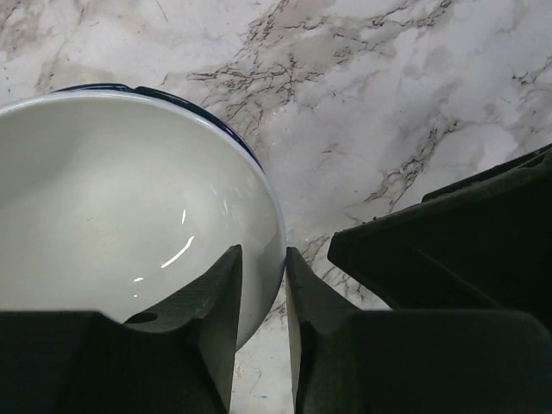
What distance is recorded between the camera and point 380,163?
265mm

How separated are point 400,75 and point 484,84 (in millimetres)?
74

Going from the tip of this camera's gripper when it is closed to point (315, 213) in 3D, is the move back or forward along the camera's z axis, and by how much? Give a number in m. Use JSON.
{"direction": "forward", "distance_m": 0.110}

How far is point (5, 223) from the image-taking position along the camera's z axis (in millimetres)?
135

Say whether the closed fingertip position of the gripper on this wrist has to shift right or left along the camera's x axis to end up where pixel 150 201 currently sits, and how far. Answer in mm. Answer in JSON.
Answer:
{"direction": "left", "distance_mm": 54}

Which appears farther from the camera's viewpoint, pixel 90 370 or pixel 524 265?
pixel 524 265

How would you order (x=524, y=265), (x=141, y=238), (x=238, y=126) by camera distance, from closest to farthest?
(x=524, y=265)
(x=141, y=238)
(x=238, y=126)

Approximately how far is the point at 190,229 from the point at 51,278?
0.209ft

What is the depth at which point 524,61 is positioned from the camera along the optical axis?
0.28 meters

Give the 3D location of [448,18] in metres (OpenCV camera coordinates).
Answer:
(0.134, -0.153, 0.266)

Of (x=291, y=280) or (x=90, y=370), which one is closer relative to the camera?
(x=90, y=370)

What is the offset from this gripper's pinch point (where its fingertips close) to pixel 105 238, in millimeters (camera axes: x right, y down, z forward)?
(-75, -6, 10)

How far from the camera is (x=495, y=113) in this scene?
0.28 m

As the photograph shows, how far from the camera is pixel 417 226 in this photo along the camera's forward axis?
108 mm

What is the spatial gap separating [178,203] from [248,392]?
0.18 meters

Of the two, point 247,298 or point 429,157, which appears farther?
point 429,157

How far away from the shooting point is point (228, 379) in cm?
9.7

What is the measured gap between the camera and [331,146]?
0.847 ft

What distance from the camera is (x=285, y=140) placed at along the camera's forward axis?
0.25 meters

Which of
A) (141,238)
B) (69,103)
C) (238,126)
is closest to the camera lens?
(69,103)

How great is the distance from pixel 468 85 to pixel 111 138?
27.1cm

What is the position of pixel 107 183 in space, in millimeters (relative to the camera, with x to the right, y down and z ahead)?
(-77, -13, 150)

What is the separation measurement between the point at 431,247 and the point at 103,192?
13.7cm

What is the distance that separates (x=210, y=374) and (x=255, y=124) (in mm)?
204

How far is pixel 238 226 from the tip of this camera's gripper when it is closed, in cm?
1.9

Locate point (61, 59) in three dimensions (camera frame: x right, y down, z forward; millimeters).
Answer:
(-147, -103, 225)

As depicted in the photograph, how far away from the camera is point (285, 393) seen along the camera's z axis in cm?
26.6
